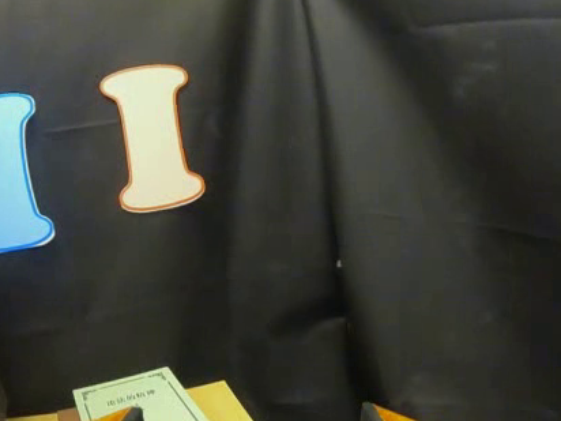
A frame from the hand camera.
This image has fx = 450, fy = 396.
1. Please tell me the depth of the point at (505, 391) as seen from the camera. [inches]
23.8 inches, roughly.
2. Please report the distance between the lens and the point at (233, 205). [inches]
Looks like 32.5 inches.
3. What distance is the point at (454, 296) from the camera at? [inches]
About 26.8 inches.
